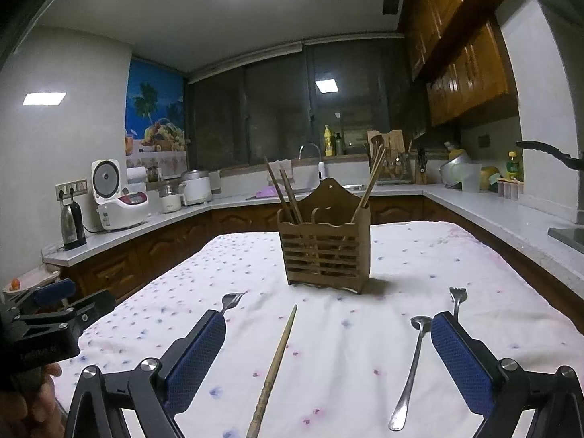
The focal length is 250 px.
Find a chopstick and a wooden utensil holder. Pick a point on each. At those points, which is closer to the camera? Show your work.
Chopstick: pixel (253, 431), depth ≈ 15.9 cm
Wooden utensil holder: pixel (326, 252), depth ≈ 40.0 cm
Compare the depths: 15.9 < 40.0
Closer: chopstick
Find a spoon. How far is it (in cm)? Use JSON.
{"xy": [421, 322], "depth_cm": 29.4}
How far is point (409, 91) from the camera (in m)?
1.81
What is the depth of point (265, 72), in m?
1.96
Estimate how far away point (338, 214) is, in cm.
43.9
